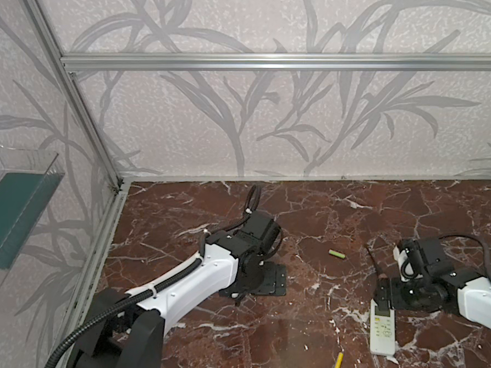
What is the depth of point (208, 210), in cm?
117.5
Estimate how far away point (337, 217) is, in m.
1.159
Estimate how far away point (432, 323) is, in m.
0.951
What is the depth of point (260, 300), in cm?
98.7
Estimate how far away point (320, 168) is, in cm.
126.9
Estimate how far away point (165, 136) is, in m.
1.170
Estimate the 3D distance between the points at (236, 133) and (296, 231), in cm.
33.3
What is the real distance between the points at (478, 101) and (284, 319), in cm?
77.1
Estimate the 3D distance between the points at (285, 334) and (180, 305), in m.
0.455
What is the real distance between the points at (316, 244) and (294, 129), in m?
0.338
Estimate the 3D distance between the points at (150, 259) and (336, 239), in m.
0.501
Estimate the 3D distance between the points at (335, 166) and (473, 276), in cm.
67.8
